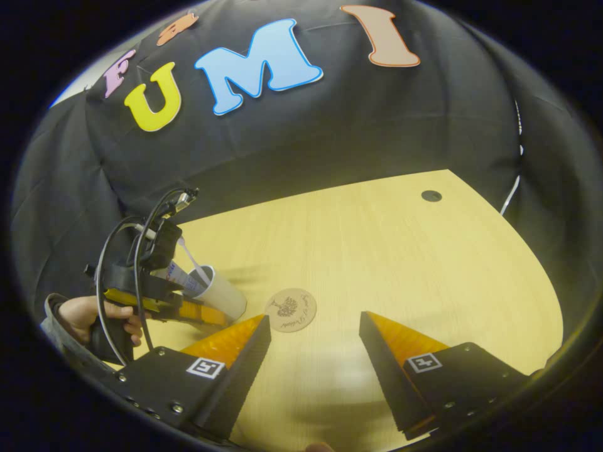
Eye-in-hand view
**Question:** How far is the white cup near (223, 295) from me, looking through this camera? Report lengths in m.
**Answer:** 0.287 m

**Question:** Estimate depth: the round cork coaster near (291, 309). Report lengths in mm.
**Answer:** 304 mm

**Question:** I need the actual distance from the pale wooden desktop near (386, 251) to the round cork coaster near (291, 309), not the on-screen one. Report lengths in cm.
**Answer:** 20.8 cm

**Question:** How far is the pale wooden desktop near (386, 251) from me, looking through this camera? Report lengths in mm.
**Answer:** 351 mm

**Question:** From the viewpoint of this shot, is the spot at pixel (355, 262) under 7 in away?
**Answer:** no

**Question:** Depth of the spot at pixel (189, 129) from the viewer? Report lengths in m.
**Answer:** 0.549 m

